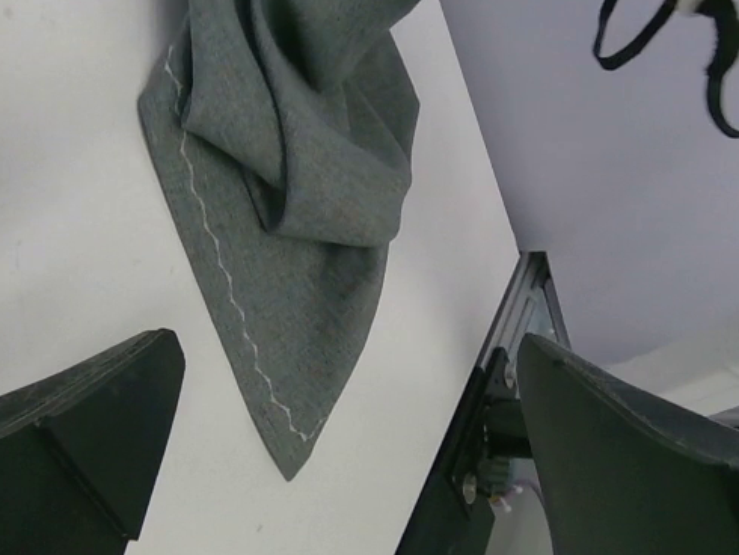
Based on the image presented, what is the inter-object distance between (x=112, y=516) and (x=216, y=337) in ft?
0.748

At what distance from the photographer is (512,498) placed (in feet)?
2.235

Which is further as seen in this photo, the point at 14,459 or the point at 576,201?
the point at 576,201

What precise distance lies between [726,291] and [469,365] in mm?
374

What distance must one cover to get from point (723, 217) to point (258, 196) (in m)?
0.592

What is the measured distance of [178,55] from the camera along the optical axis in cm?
30.7

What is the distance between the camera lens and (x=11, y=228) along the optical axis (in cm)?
24.1

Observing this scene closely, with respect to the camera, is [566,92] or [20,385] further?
[566,92]

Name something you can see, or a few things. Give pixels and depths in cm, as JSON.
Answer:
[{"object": "dark rail", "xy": [480, 512], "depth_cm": 61.0}]

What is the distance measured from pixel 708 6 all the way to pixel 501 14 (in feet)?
1.513

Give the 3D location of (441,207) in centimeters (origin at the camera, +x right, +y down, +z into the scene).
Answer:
(7.0, -7.1, 59.9)

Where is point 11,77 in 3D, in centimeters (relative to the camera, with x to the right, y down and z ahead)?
(-15.2, -8.5, 24.5)

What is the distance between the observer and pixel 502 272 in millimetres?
751

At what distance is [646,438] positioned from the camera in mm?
81

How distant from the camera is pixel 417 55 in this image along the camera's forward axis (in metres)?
0.582

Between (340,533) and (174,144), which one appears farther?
(340,533)

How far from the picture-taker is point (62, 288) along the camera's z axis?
0.258m

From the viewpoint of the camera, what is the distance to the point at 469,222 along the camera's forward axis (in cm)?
66.6
